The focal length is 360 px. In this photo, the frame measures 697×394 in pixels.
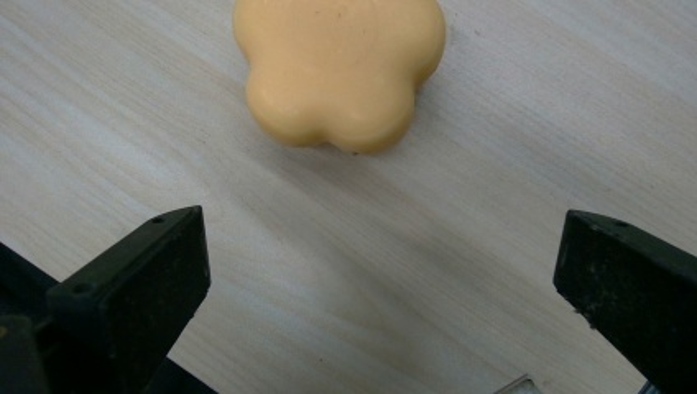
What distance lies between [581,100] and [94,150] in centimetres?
19.0

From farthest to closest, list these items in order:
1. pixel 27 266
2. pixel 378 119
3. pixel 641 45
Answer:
pixel 27 266 → pixel 641 45 → pixel 378 119

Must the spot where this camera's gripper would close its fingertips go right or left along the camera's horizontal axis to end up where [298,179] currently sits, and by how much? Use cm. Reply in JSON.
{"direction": "left", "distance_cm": 2.8}

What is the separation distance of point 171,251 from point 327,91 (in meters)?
0.061

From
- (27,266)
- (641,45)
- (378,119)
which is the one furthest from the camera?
(27,266)

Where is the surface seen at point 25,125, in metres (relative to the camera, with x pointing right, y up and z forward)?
(-0.131, 0.029, 0.144)

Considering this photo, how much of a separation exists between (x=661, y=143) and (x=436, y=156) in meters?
0.082

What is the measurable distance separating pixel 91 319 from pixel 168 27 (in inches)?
4.81

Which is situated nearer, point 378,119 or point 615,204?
point 378,119

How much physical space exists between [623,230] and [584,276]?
0.50 inches

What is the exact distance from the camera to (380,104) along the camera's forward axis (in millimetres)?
105

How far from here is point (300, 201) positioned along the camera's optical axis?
0.459 feet

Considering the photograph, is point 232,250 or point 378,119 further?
point 232,250

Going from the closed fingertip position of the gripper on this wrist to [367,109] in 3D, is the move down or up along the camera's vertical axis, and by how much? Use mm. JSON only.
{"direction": "up", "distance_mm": 32}

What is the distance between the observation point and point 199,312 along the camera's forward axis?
14.6 cm

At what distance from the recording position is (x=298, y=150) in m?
0.138

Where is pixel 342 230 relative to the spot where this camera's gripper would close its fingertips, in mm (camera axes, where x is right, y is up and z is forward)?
(-11, -7, 28)

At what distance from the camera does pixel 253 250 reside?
143 millimetres

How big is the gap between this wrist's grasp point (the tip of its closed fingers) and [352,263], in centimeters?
3.5

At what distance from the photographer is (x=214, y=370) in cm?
14.8

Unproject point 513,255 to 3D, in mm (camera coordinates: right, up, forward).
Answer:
(64, -23, 137)

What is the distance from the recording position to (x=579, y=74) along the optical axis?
0.427 ft

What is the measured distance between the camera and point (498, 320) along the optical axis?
0.455ft

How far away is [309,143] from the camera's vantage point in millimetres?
116

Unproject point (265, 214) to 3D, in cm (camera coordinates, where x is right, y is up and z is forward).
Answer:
(-3.2, -0.7, 14.1)

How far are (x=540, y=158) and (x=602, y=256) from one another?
6.7 centimetres

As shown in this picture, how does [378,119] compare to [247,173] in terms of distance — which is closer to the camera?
[378,119]
